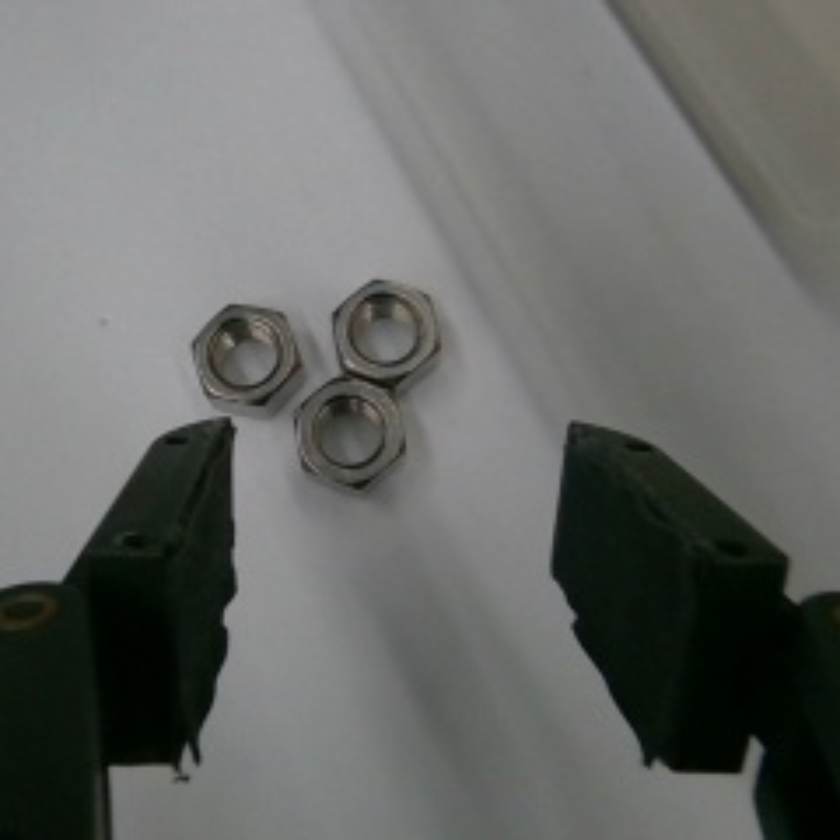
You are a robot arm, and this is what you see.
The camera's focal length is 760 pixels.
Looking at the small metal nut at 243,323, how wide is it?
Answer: 2.2 centimeters or so.
